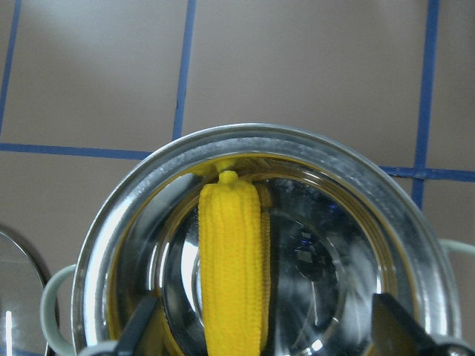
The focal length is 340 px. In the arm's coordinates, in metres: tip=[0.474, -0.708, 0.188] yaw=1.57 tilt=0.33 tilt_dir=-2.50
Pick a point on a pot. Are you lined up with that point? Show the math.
Pot: pixel (352, 239)
Spot straight below the gripper: (288, 270)
Offset right in the picture: about 0.052 m
Offset up in the picture: about 0.026 m
Picture right, in the arm's axes = (cos(yaw), sin(yaw)) = (cos(1.57), sin(1.57)) = (0.001, 1.000)
Picture up, in the arm's axes = (-sin(yaw), cos(yaw)) = (-1.000, 0.001)
Move = offset right * picture right + offset up * picture up = 0.052 * (0.001, 1.000) + 0.026 * (-1.000, 0.001) = (-0.026, 0.052) m
Goal = tip + move = (0.474, -0.708) + (-0.026, 0.052) = (0.448, -0.656) m
Distance to move = sqrt((-0.026)^2 + 0.052^2) = 0.058 m
Lined up (within 0.02 m)? 0.058 >= 0.02, so no
